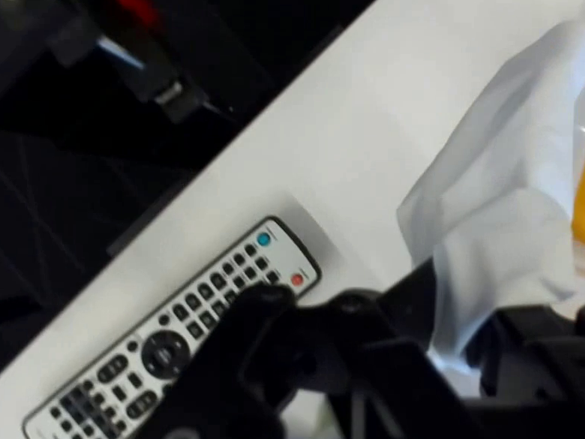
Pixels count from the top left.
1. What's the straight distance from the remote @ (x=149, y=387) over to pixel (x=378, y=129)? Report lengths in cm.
21.5
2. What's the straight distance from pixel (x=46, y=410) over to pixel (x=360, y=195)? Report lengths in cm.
23.8
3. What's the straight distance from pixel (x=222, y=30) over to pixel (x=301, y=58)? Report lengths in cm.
18.0
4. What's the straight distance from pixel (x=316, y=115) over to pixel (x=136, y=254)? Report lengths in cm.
14.9
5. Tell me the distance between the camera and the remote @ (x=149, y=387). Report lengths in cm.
34.7
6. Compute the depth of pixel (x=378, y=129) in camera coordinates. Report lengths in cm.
35.2
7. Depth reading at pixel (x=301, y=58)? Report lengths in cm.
118.4
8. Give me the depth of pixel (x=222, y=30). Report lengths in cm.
119.9
